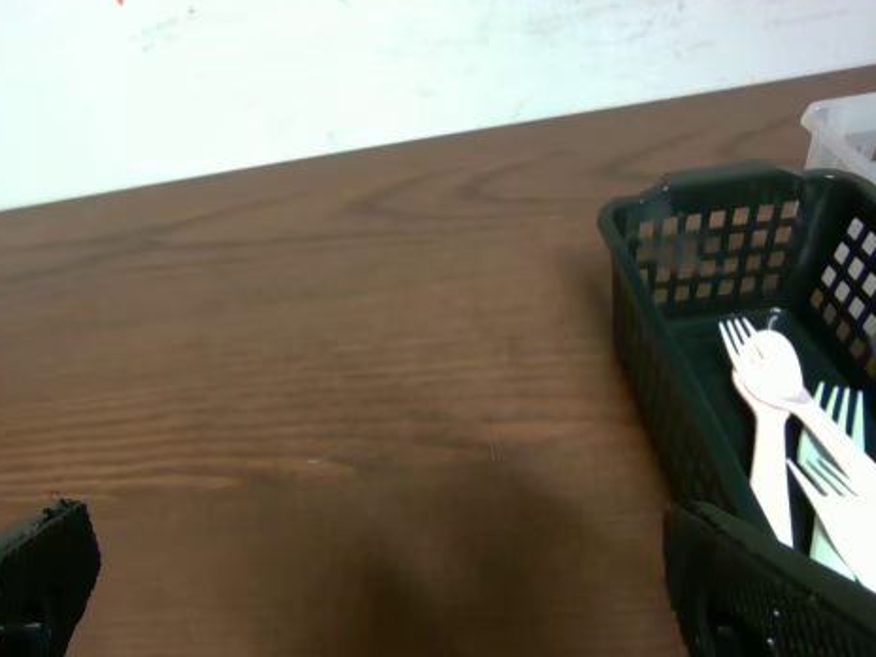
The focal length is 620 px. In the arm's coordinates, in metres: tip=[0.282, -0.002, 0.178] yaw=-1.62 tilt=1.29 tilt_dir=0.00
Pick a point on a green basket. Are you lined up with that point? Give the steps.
Green basket: at (652, 301)
Going straight down, the gripper lands: below the picture
Gap right in the picture ≈ 0.109 m
Gap up in the picture ≈ 0.159 m
Picture right, in the arm's axes = (cos(yaw), sin(yaw)) = (cos(-1.62), sin(-1.62)) = (-0.049, -0.999)
Picture up, in the arm's axes = (-sin(yaw), cos(yaw)) = (0.999, -0.049)
Move = gap right · picture right + gap up · picture up = 0.109 · (-0.049, -0.999) + 0.159 · (0.999, -0.049) = (0.153, -0.117) m
New position = tip + move = (0.282, -0.002) + (0.153, -0.117) = (0.435, -0.119) m
Distance to move = √(0.153² + (-0.117)²) = 0.193 m
Lined up (within 0.02 m)? 0.193 ≥ 0.02, so no
